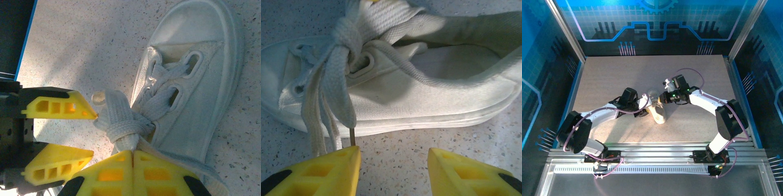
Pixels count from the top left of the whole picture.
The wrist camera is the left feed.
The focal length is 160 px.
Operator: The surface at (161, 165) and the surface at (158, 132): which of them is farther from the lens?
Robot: surface at (158, 132)
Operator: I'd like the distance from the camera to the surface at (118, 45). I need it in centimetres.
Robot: 25.5
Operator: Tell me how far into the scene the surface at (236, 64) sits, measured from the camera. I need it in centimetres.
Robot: 12.6
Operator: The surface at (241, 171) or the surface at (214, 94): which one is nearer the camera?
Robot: surface at (214, 94)
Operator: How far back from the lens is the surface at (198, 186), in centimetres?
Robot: 5.6
